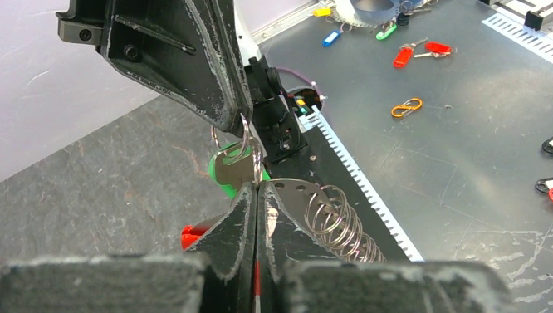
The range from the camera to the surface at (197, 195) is 24.8 in.
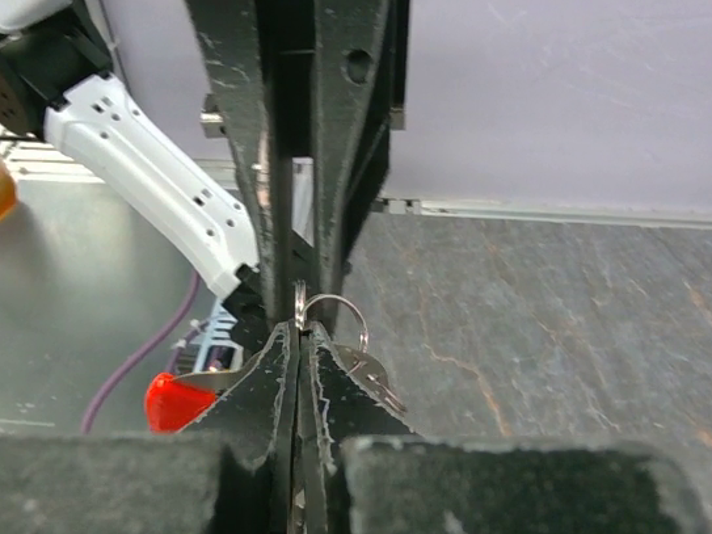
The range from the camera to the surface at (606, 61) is 24.8 in.
